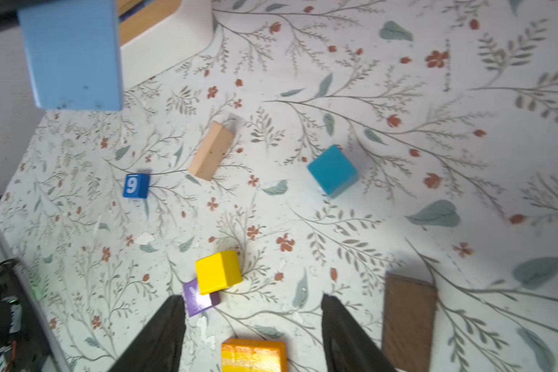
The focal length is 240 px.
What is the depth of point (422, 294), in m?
0.16
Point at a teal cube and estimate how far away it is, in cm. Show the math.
Location: (333, 171)
Opposite edges: (320, 155), (346, 188)
Size in the image = sqrt((346 - 320)**2 + (188 - 155)**2) = 42 px
Physical size ~ 3.3 cm
Depth = focal length * physical size / size in the image = 240 * 3.3 / 42 = 18.9 cm
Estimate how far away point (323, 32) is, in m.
0.26
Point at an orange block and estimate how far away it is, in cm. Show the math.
Location: (253, 361)
Opposite edges: (222, 361), (287, 366)
Size in the image = sqrt((287 - 222)**2 + (366 - 361)**2) = 65 px
Physical size ~ 5.8 cm
Depth = focal length * physical size / size in the image = 240 * 5.8 / 65 = 21.4 cm
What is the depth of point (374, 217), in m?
0.20
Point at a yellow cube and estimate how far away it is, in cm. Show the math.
Location: (217, 268)
Opposite edges: (197, 277), (239, 265)
Size in the image = sqrt((239 - 197)**2 + (277 - 265)**2) = 44 px
Physical size ~ 4.1 cm
Depth = focal length * physical size / size in the image = 240 * 4.1 / 44 = 22.4 cm
